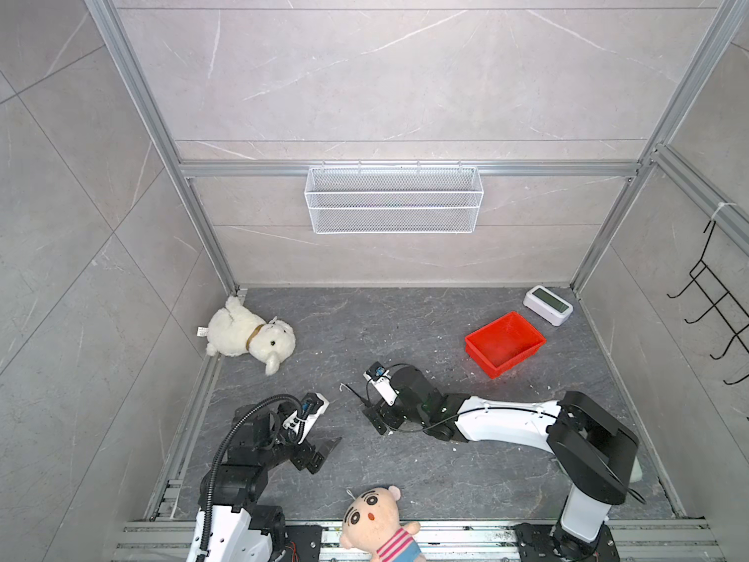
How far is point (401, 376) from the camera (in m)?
0.700
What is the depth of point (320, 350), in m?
1.074
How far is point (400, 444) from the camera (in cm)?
89.0
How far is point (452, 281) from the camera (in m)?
1.266
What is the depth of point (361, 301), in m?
1.201
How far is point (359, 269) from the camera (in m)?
1.231
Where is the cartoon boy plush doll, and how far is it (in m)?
(372, 522), 0.696 m
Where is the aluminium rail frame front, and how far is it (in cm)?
(460, 558), 74.1 cm
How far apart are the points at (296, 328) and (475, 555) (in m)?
0.755
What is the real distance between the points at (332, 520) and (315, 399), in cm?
30.6
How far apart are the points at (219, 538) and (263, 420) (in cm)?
17.4
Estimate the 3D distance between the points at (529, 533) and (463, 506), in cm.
14.0
